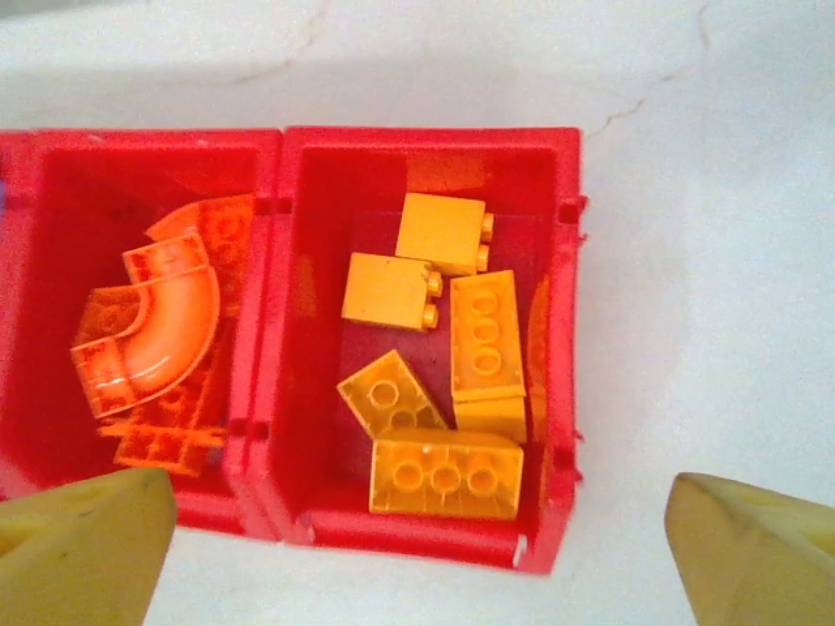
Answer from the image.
Q: How wide is the yellow plastic brick at (431,472) where the fingers would close on it? Answer in a sentence.
A: The real-world width of the yellow plastic brick at (431,472) is close to 3.5cm.
Q: Next, the distance between the yellow lego at (445,231) and the yellow plastic brick at (431,472). Answer in a sentence.
A: The estimated distance from the yellow plastic brick at (431,472) to the yellow lego at (445,231) is 10.9cm.
Q: What is the distance between the camera and the yellow lego at (445,231)? Answer in a sentence.
A: The yellow lego at (445,231) is at a depth of 24.0cm.
